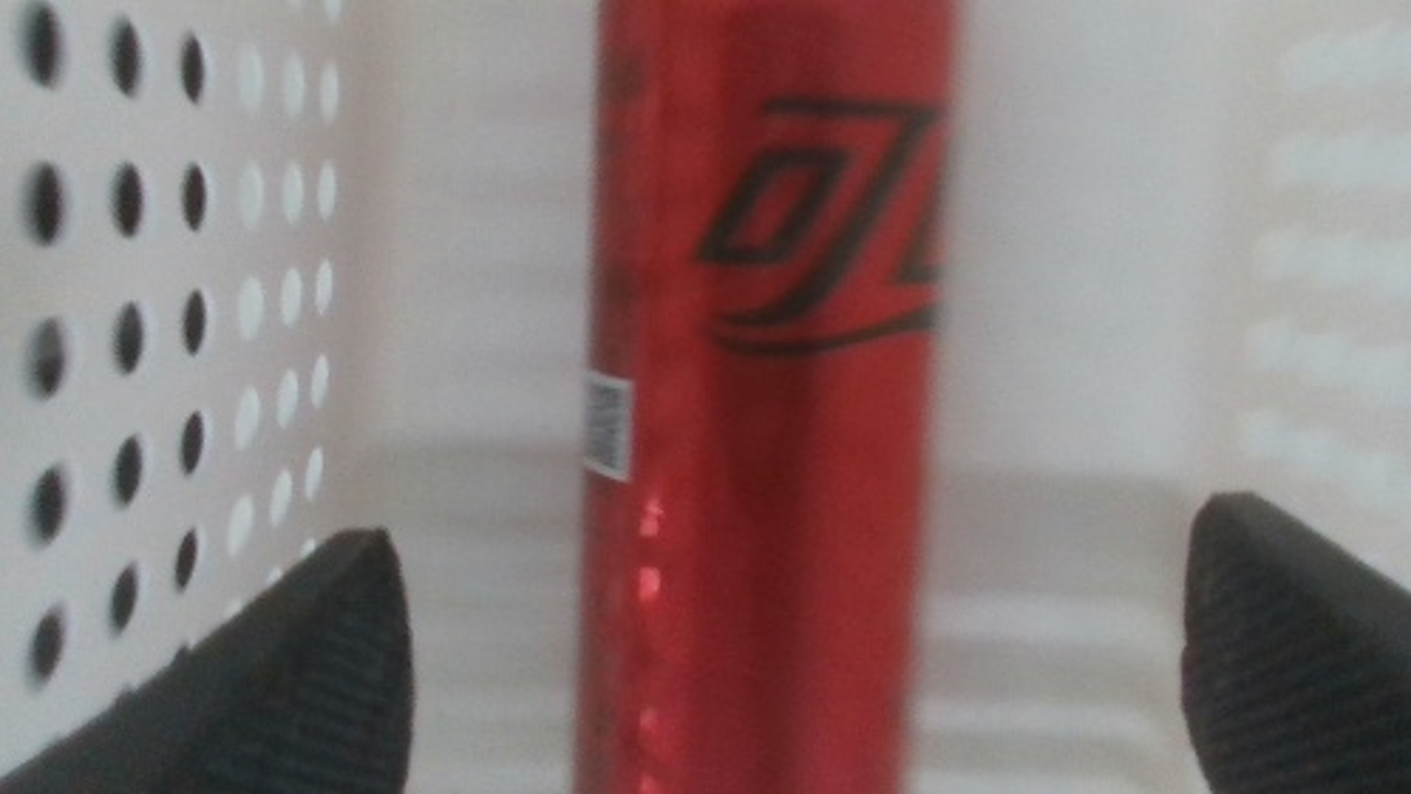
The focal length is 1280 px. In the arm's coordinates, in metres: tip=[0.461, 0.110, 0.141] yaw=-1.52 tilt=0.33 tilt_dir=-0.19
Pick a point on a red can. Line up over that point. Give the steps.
Red can: pixel (766, 341)
Where the gripper would land: (760, 488)
Offset right in the image ≈ 0.001 m
Offset up in the image ≈ 0.021 m
Image right, in the arm's axes = (cos(yaw), sin(yaw)) = (cos(-1.52), sin(-1.52)) = (0.051, -0.999)
Image up, in the arm's axes = (-sin(yaw), cos(yaw)) = (0.999, 0.051)
Move = offset right × image right + offset up × image up = 0.001 × (0.051, -0.999) + 0.021 × (0.999, 0.051) = (0.021, 0.000) m
New position = tip + move = (0.461, 0.110) + (0.021, 0.000) = (0.482, 0.110) m
Distance to move = √(0.021² + 0.000²) = 0.021 m
Lined up before moving (within 0.02 m)? 0.021 ≥ 0.02, so no
